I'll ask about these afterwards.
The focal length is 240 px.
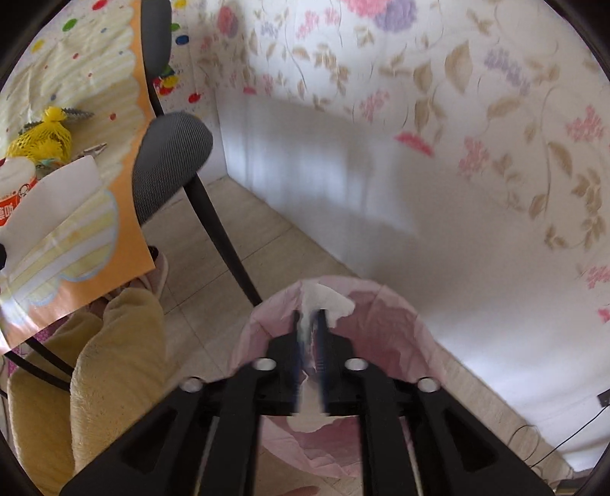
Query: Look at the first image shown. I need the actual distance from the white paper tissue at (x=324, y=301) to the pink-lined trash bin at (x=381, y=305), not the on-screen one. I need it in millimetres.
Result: 214mm
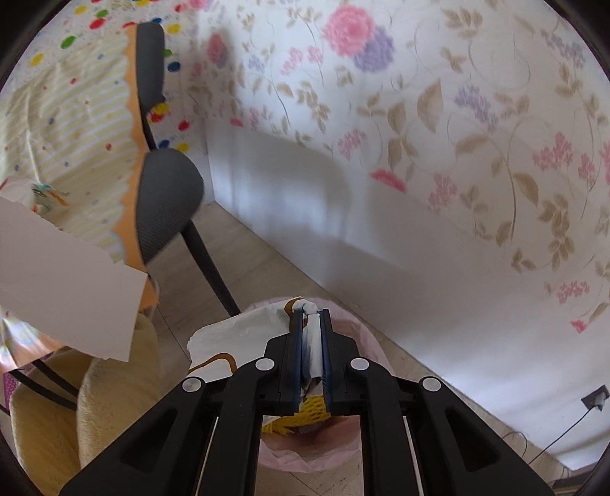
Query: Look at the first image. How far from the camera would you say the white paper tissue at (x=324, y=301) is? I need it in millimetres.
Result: 128mm
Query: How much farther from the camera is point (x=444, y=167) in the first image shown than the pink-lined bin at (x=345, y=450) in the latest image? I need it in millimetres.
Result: 83mm
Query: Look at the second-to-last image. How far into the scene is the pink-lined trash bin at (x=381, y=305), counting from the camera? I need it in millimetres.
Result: 316mm
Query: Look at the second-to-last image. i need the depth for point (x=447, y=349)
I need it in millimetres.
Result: 526mm
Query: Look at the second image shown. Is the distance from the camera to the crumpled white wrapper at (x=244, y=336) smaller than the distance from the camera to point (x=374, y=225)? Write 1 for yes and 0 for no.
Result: 1
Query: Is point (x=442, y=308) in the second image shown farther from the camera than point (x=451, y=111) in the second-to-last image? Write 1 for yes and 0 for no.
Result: 1
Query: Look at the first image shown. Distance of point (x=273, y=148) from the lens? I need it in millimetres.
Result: 625mm
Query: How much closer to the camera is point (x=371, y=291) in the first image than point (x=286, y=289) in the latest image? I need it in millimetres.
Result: 412mm
